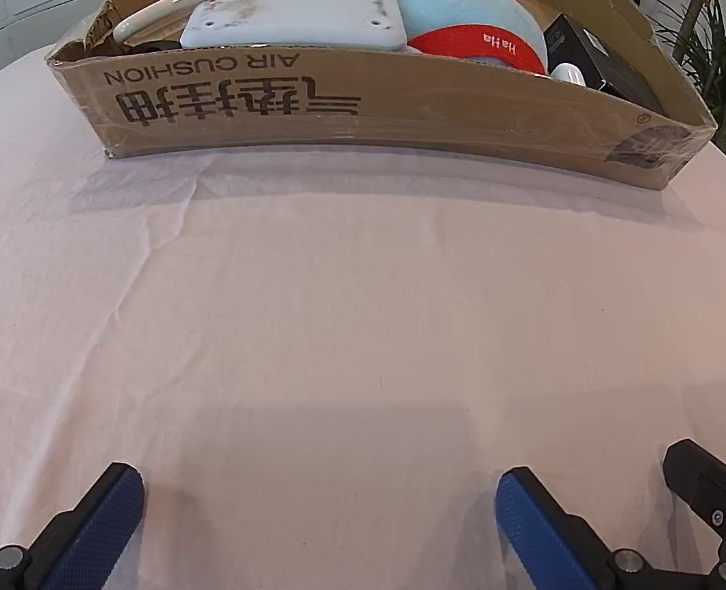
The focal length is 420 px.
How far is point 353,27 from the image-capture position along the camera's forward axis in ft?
0.518

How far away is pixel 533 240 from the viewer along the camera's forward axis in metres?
0.182

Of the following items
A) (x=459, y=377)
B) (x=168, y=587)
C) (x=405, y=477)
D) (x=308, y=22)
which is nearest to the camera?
(x=168, y=587)

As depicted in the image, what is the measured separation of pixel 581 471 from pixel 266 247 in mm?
137

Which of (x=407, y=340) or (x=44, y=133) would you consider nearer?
(x=407, y=340)

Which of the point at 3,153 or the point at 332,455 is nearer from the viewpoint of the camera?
the point at 332,455

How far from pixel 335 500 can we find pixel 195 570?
4.1 centimetres

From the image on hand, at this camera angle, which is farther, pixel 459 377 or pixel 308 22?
pixel 308 22

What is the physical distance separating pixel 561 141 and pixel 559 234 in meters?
0.064

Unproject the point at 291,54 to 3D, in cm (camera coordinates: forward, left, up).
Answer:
(15.7, 2.7, 10.3)

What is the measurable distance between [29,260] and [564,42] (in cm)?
33.2

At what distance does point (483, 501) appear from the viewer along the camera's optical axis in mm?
102

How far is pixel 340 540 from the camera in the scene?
0.301 feet

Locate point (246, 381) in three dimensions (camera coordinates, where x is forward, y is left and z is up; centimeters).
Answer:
(12.0, 3.4, -2.5)

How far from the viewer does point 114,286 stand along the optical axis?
0.462 ft

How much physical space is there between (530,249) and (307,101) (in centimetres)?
12.2

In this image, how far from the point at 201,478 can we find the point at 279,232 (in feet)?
0.333

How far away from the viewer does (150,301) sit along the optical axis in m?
0.138

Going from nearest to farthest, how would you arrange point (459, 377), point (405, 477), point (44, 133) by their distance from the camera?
point (405, 477) → point (459, 377) → point (44, 133)

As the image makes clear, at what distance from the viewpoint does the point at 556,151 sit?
0.219 meters

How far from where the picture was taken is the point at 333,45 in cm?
15.8

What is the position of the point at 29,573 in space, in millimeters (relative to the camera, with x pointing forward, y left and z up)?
(45, 59, -49)

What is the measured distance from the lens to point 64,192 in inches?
7.27
